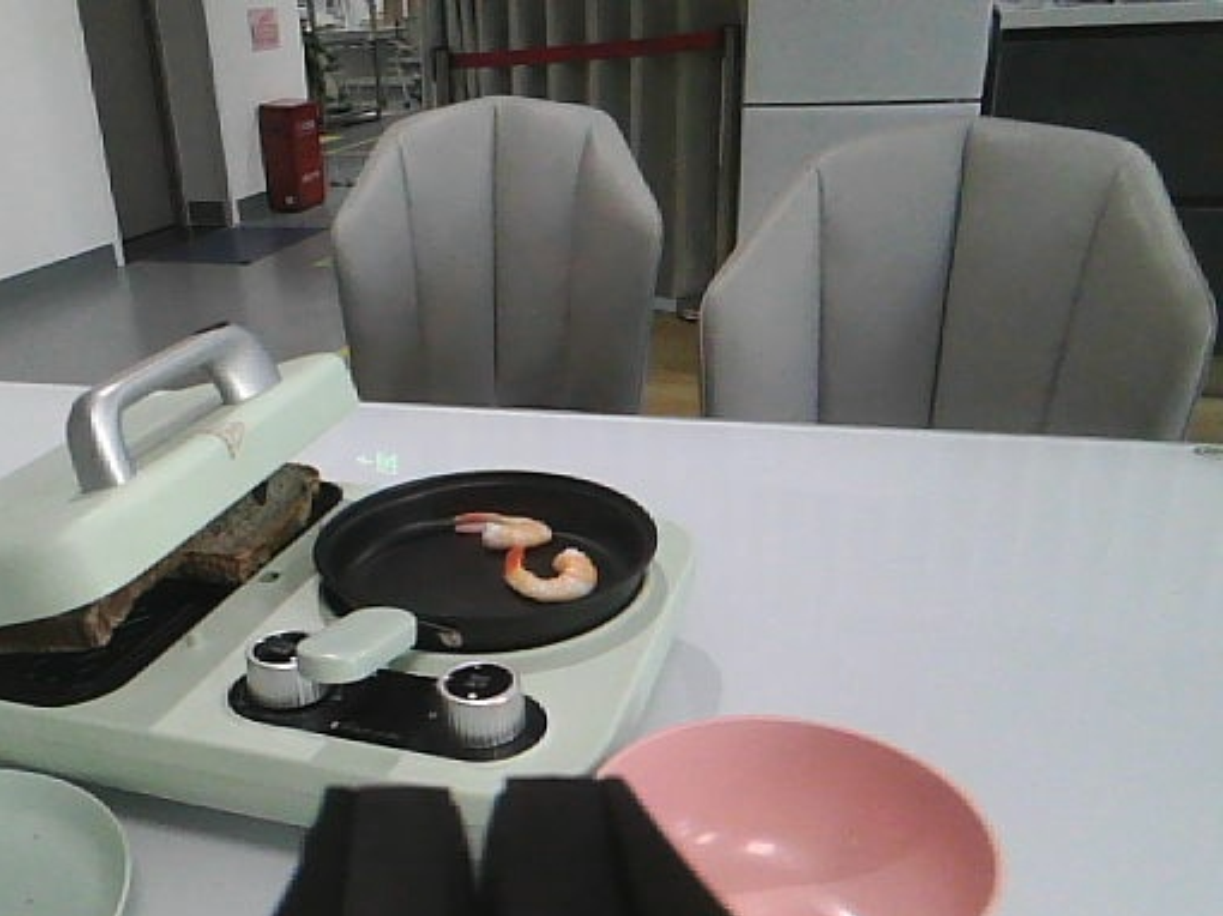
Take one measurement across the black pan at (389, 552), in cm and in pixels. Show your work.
Actual size: about 15.6 cm
Edge pixels: (315, 561), (648, 561)
Size in pixels = 648 - 315 = 333 px
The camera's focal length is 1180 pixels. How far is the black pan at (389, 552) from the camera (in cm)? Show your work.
Depth = focal length * actual size / size in pixels = 1180 * 15.6 / 333 = 55.3 cm
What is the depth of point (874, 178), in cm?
126.6
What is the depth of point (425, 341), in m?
1.848
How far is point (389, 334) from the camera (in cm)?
179.9
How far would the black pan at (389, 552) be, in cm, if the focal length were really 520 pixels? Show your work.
Depth = focal length * actual size / size in pixels = 520 * 15.6 / 333 = 24.4 cm
